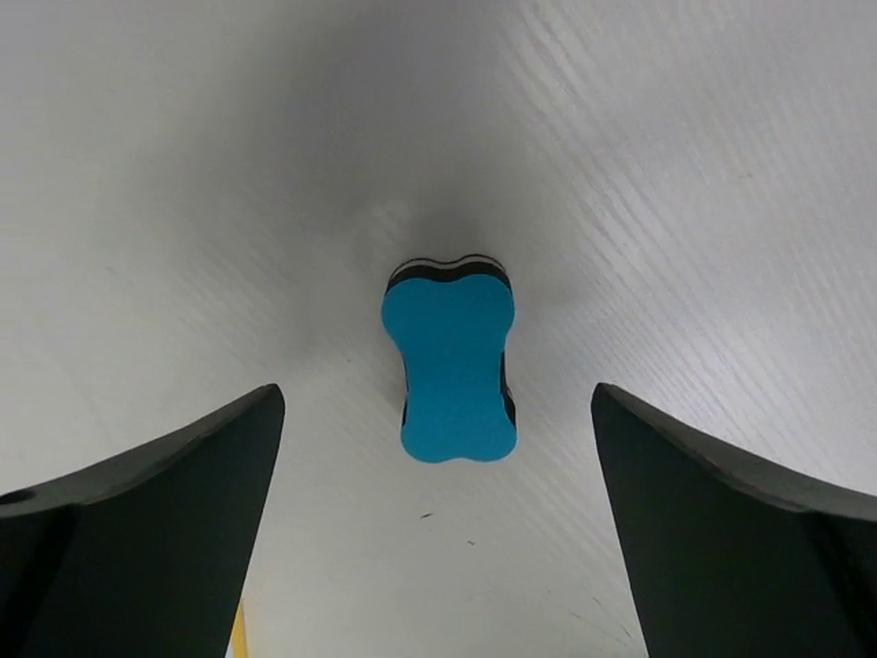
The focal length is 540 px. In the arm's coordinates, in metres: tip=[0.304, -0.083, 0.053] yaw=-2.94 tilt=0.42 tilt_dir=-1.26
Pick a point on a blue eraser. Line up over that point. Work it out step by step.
Blue eraser: at (448, 311)
Where the gripper would land: (439, 362)
Gap right in the image ≈ 0.002 m
Gap up in the image ≈ 0.017 m
Image right, in the arm's axes = (cos(yaw), sin(yaw)) = (cos(-2.94), sin(-2.94)) = (-0.980, -0.200)
Image up, in the arm's axes = (-sin(yaw), cos(yaw)) = (0.200, -0.980)
Move = gap right * image right + gap up * image up = 0.002 * (-0.980, -0.200) + 0.017 * (0.200, -0.980) = (0.001, -0.017) m
Goal = tip + move = (0.304, -0.083) + (0.001, -0.017) = (0.305, -0.100) m
Length of the move = sqrt(0.001^2 + (-0.017)^2) = 0.017 m
Lined up before moving (within 0.02 m)? 0.017 < 0.02, so yes
